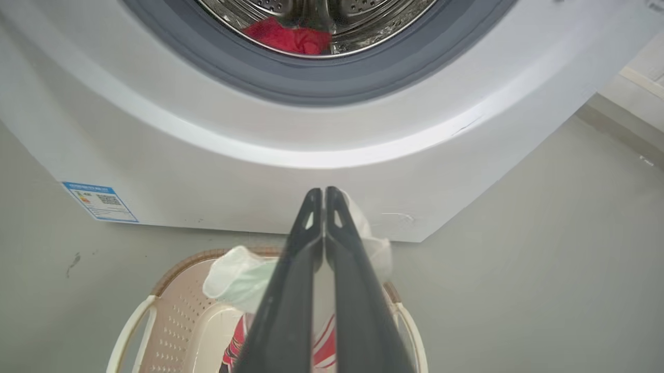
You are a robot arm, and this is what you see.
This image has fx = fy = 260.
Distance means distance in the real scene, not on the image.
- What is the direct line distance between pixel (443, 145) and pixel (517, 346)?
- 45.6 centimeters
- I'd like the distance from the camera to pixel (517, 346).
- 46.8 centimeters
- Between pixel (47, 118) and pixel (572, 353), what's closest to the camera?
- Pixel (47, 118)
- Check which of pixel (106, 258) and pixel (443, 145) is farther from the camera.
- Pixel (106, 258)
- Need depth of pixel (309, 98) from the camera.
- 26.6 centimeters
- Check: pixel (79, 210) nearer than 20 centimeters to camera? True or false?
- False
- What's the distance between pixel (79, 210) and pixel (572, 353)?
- 100.1 centimeters
